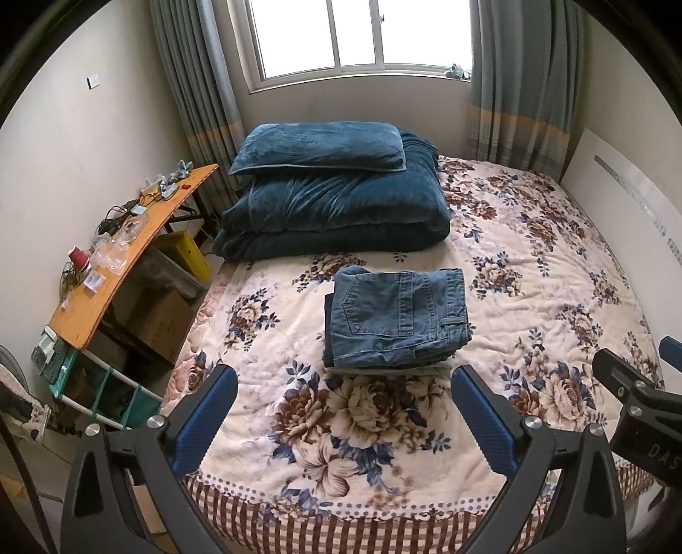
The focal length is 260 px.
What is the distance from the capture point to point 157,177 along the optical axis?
1290 millimetres

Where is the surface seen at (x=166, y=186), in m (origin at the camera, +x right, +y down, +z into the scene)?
(-0.945, -0.560, 1.101)

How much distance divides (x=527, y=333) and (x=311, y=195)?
805 millimetres

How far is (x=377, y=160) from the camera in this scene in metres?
0.843

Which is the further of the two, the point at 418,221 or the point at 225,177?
the point at 225,177

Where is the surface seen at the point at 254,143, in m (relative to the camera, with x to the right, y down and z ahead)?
(-0.362, -0.603, 0.920)

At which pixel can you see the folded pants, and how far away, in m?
(398, 318), 0.513 m

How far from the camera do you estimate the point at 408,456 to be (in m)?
0.467

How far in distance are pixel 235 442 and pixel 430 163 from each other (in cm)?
119.0

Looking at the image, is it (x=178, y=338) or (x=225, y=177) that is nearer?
(x=178, y=338)

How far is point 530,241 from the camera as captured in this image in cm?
85.4

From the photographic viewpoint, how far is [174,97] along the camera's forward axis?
120.2 centimetres

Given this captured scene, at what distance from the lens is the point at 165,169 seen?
1354 mm

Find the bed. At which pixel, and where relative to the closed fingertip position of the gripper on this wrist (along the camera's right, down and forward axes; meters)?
(532, 272), offset (0.679, -0.096, 0.629)

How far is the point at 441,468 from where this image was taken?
436mm

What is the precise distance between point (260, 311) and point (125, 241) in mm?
697

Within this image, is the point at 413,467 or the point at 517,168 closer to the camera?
the point at 413,467

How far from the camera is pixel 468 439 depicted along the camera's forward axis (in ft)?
1.534

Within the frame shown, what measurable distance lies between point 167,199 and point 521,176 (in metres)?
1.925
